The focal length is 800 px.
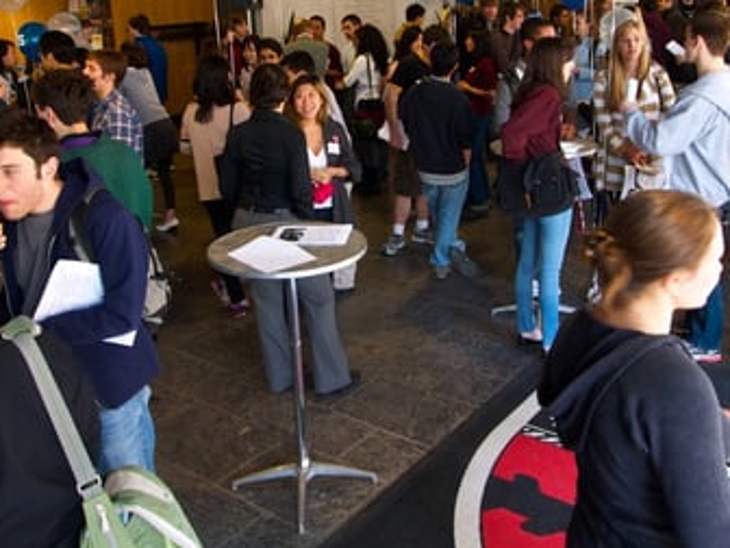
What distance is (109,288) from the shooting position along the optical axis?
2.26m

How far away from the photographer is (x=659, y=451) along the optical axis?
4.29 feet

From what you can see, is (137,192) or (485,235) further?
(485,235)

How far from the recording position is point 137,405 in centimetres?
255

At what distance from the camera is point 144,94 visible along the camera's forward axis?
580 cm

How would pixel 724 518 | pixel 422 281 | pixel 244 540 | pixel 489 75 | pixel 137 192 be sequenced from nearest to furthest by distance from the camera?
pixel 724 518 → pixel 244 540 → pixel 137 192 → pixel 422 281 → pixel 489 75

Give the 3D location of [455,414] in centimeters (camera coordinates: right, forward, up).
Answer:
(41, 374, -62)

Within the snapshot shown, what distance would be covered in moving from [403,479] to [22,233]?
1764 mm

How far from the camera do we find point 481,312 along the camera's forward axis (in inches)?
189

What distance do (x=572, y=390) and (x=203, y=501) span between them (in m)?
2.20

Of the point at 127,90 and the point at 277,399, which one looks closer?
the point at 277,399

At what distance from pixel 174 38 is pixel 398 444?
10752mm

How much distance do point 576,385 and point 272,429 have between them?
2488 mm

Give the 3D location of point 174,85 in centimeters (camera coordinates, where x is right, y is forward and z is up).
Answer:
(-312, 1301, 312)

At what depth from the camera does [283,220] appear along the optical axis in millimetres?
3659

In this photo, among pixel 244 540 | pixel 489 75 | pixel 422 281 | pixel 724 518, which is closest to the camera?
pixel 724 518

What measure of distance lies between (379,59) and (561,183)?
3.35 metres

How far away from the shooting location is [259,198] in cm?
372

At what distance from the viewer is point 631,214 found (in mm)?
1406

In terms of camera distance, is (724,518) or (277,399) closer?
(724,518)

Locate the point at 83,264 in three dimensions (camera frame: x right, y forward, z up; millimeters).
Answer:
(-755, 2193, 35)

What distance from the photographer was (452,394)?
12.8 feet

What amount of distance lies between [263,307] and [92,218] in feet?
5.40
